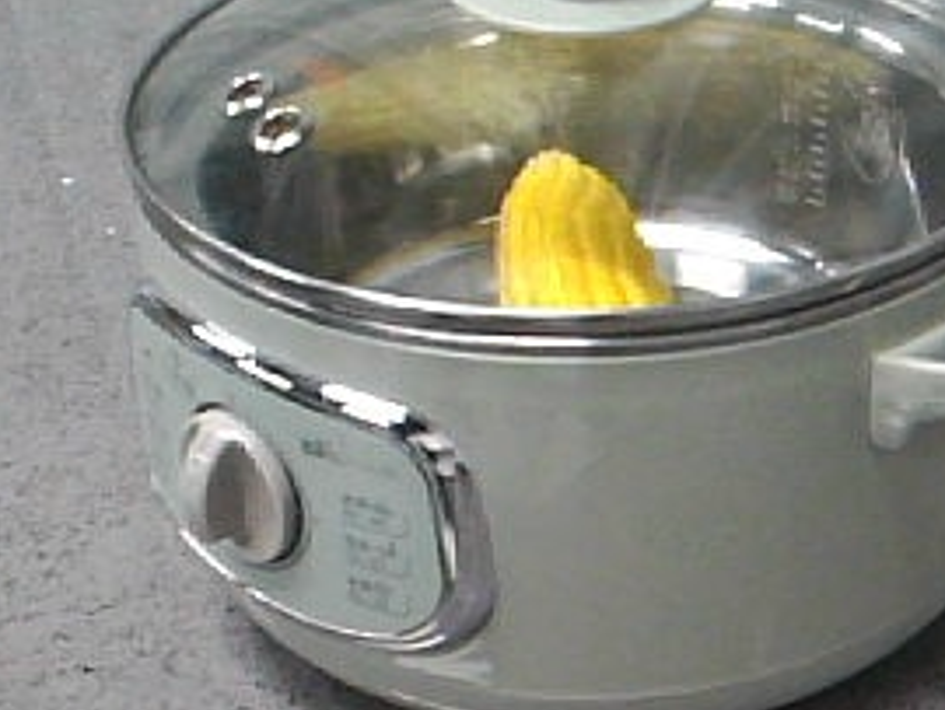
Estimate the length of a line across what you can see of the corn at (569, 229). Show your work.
Real size ≈ 4.1 cm
Edge pixels: (498, 229), (635, 229)
Size in the image = 635 - 498 = 137 px
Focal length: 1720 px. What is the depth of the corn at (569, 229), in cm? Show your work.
Distance from the camera = focal length * real size / size in the image = 1720 * 4.1 / 137 = 51.5 cm
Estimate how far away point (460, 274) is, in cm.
52.1
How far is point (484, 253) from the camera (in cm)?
53.0
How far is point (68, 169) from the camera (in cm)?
72.4
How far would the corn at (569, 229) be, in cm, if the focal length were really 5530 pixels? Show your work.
Distance from the camera = focal length * real size / size in the image = 5530 * 4.1 / 137 = 165.5 cm
